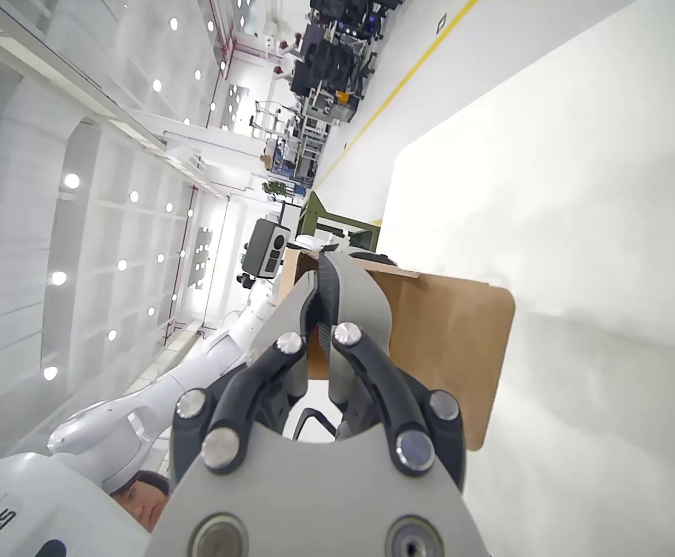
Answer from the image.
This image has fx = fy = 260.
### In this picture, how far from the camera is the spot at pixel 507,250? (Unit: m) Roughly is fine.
0.33

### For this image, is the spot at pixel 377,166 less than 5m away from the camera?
yes

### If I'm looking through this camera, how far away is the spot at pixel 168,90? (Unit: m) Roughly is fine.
4.43

